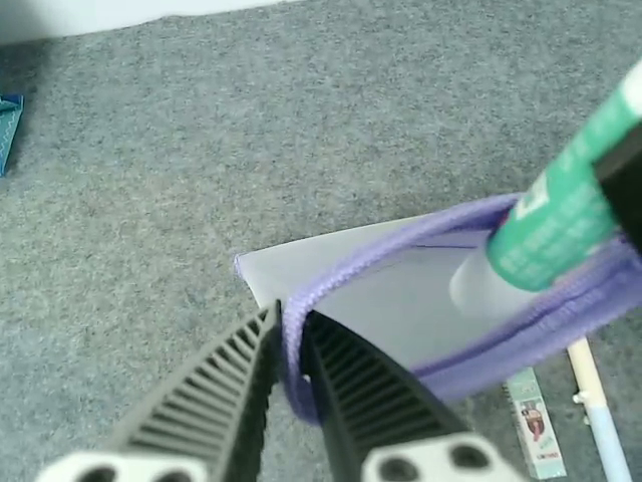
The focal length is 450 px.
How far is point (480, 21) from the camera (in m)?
0.395
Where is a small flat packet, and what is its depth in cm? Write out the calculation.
Position in the image: (532, 437)
Edges: (517, 431), (550, 421)
Size in pixels = √((550 − 517)² + (431 − 421)²) = 34 px
True size ≈ 1.9 cm
Depth = focal length × true size / size in pixels = 450 × 1.9 / 34 = 25.1 cm
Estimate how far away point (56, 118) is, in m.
0.381
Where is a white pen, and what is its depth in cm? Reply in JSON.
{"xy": [597, 412], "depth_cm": 26.4}
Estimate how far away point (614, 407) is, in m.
0.274
